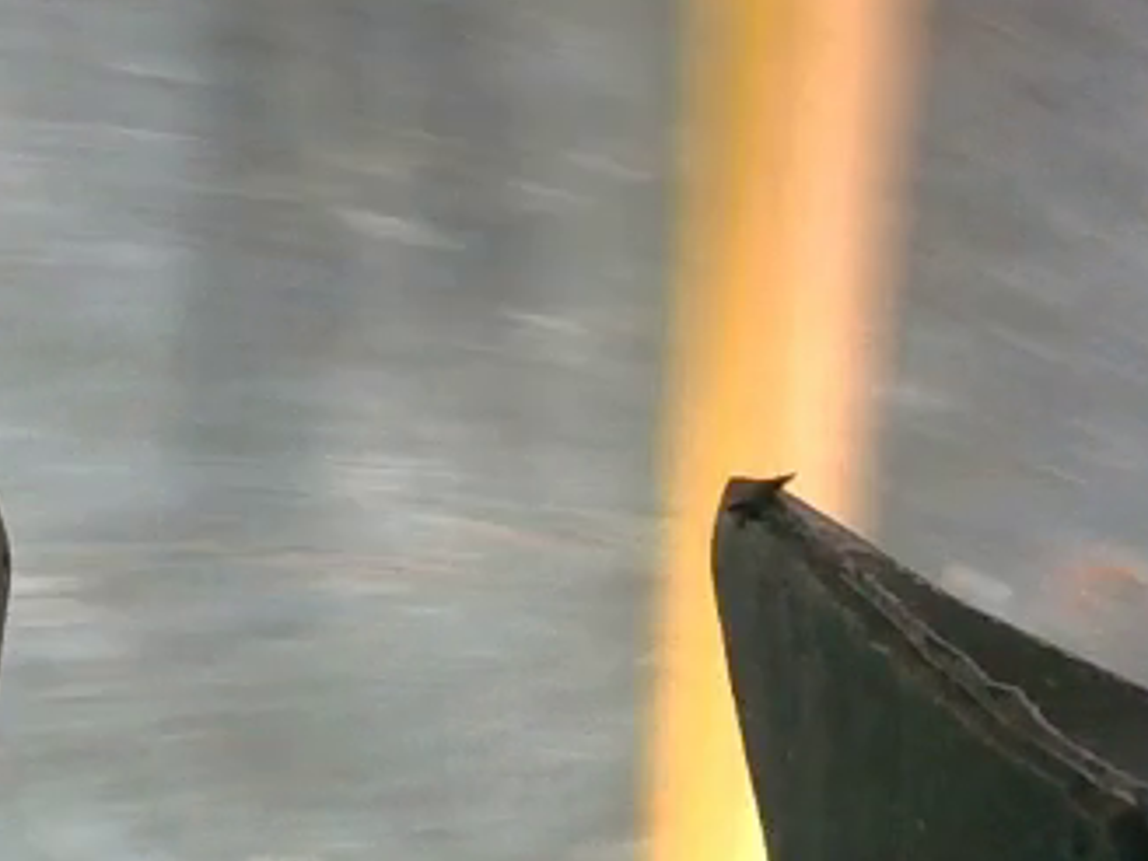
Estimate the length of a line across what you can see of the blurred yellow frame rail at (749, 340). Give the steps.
Physical span ≈ 3.5 cm
Endpoints: (673, 336), (887, 348)
Span in the image = √((887 - 673)² + (348 - 336)²) = 214 px
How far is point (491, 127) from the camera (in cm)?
21.8
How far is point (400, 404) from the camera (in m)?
0.227
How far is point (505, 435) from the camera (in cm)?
23.1
